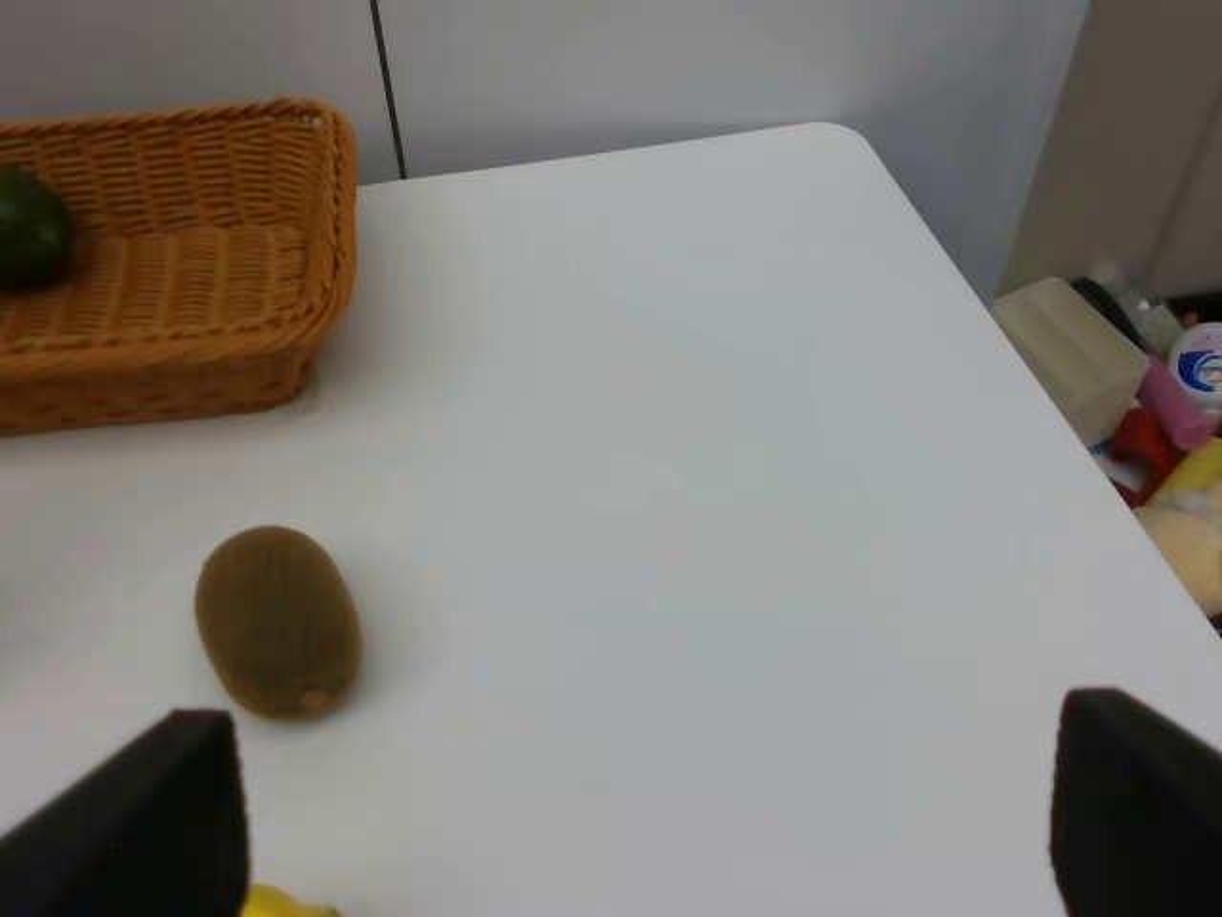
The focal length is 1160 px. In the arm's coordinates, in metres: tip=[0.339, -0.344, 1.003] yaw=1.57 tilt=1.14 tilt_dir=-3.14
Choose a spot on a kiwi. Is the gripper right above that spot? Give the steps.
Kiwi: pixel (279, 619)
Going straight down, the gripper lands: below the picture
Offset right in the picture ≈ -0.106 m
Offset up in the picture ≈ 0.171 m
Picture right, in the arm's axes = (cos(yaw), sin(yaw)) = (cos(1.57), sin(1.57)) = (0.001, 1.000)
Picture up, in the arm's axes = (-sin(yaw), cos(yaw)) = (-1.000, 0.001)
Move = offset right × picture right + offset up × picture up = -0.106 × (0.001, 1.000) + 0.171 × (-1.000, 0.001) = (-0.171, -0.106) m
New position = tip + move = (0.339, -0.344) + (-0.171, -0.106) = (0.168, -0.450) m
Distance to move = √((-0.171)² + (-0.106)²) = 0.201 m
Lined up (within 0.02 m)? 0.201 ≥ 0.02, so no
